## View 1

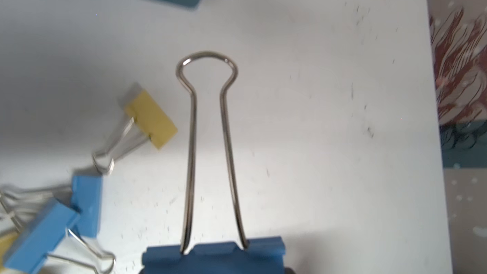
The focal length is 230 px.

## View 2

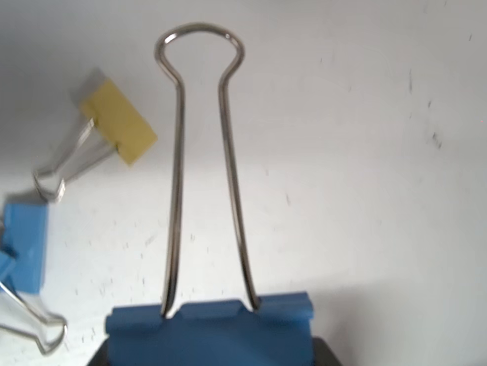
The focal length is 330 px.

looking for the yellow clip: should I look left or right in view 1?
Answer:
left
